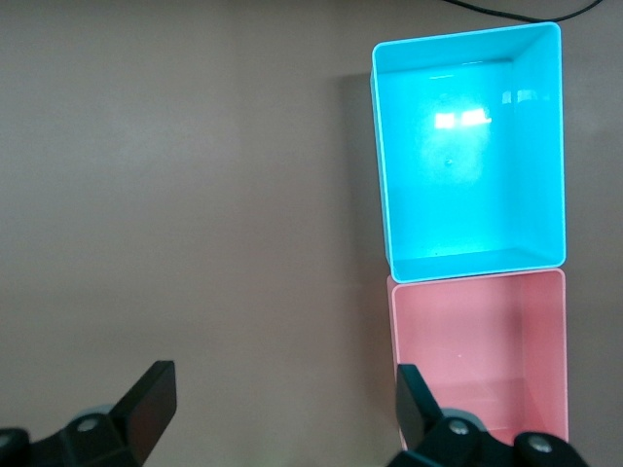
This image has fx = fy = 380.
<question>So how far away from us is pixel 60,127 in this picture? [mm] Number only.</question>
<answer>606</answer>
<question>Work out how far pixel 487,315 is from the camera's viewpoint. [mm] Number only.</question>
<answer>629</answer>
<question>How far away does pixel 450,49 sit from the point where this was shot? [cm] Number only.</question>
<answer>51.7</answer>
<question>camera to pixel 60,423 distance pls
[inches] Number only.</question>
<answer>26.4</answer>
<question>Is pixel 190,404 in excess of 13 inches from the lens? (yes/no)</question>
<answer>yes</answer>
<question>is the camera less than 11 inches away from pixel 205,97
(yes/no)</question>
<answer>no</answer>
